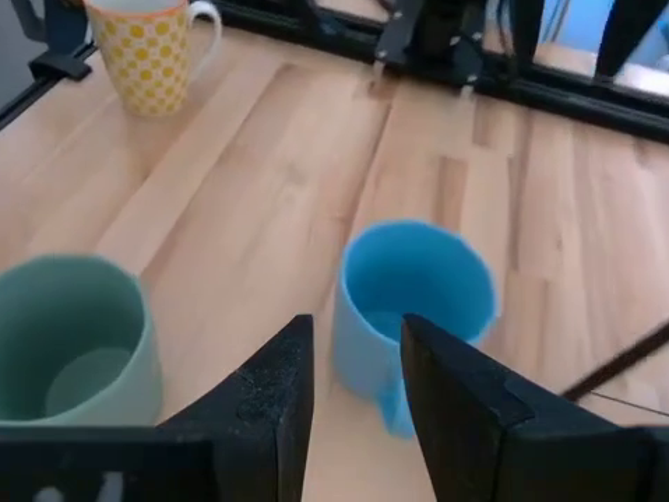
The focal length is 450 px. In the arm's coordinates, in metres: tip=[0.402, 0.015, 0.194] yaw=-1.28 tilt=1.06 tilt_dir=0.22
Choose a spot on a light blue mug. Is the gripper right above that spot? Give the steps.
Light blue mug: pixel (414, 271)
Where the gripper would land: (296, 501)
Gap right in the picture ≈ 0.069 m
Gap up in the picture ≈ 0.126 m
Picture right, in the arm's axes = (cos(yaw), sin(yaw)) = (cos(-1.28), sin(-1.28)) = (0.287, -0.958)
Picture up, in the arm's axes = (-sin(yaw), cos(yaw)) = (0.958, 0.287)
Move = gap right × picture right + gap up × picture up = 0.069 × (0.287, -0.958) + 0.126 × (0.958, 0.287) = (0.141, -0.030) m
Goal = tip + move = (0.402, 0.015) + (0.141, -0.030) = (0.543, -0.015) m
Distance to move = √(0.141² + (-0.030)²) = 0.144 m
Lined up (within 0.02 m)? 0.144 ≥ 0.02, so no
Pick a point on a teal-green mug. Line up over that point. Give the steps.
Teal-green mug: pixel (48, 354)
Where the gripper would land: (296, 501)
Gap right in the picture ≈ -0.153 m
Gap up in the picture ≈ 0.068 m
Picture right, in the arm's axes = (cos(yaw), sin(yaw)) = (cos(-1.28), sin(-1.28)) = (0.287, -0.958)
Picture up, in the arm's axes = (-sin(yaw), cos(yaw)) = (0.958, 0.287)
Move = gap right × picture right + gap up × picture up = -0.153 × (0.287, -0.958) + 0.068 × (0.958, 0.287) = (0.021, 0.166) m
Goal = tip + move = (0.402, 0.015) + (0.021, 0.166) = (0.423, 0.181) m
Distance to move = √(0.021² + 0.166²) = 0.167 m
Lined up before the move (within 0.02 m)? 0.167 ≥ 0.02, so no
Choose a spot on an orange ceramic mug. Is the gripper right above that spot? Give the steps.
Orange ceramic mug: pixel (141, 25)
Where the gripper would land: (296, 501)
Gap right in the picture ≈ -0.147 m
Gap up in the picture ≈ 0.321 m
Picture right, in the arm's axes = (cos(yaw), sin(yaw)) = (cos(-1.28), sin(-1.28)) = (0.287, -0.958)
Picture up, in the arm's axes = (-sin(yaw), cos(yaw)) = (0.958, 0.287)
Move = gap right × picture right + gap up × picture up = -0.147 × (0.287, -0.958) + 0.321 × (0.958, 0.287) = (0.265, 0.233) m
Goal = tip + move = (0.402, 0.015) + (0.265, 0.233) = (0.667, 0.248) m
Distance to move = √(0.265² + 0.233²) = 0.353 m
Lined up (within 0.02 m)? 0.353 ≥ 0.02, so no
